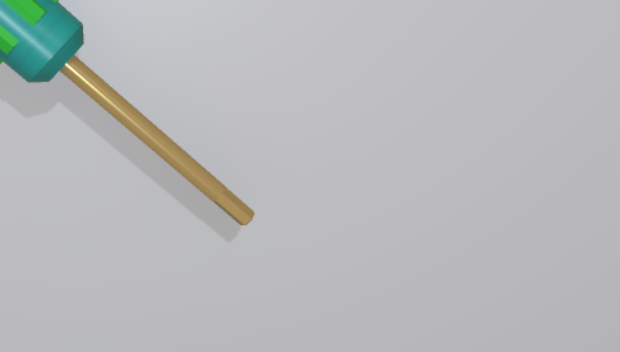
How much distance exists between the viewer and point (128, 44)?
7.31 inches

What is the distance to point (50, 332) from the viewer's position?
207 mm

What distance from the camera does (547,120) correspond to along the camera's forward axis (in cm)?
20.8

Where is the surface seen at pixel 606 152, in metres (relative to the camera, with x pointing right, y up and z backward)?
(0.080, 0.006, -0.213)

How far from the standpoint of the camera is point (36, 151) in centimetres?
19.1

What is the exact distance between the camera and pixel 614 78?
206 mm

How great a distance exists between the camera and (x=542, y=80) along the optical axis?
20.4 cm

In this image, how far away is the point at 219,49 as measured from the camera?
18.9 cm

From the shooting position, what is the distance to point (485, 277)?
22.1cm

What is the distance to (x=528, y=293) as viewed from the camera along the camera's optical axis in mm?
224
